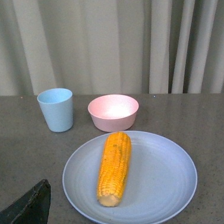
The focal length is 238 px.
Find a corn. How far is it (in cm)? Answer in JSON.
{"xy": [114, 167], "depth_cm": 38.0}
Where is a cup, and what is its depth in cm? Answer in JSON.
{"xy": [56, 109], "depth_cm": 50.8}
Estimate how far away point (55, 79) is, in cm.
68.8
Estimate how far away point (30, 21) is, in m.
0.587
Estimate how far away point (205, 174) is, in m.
0.431
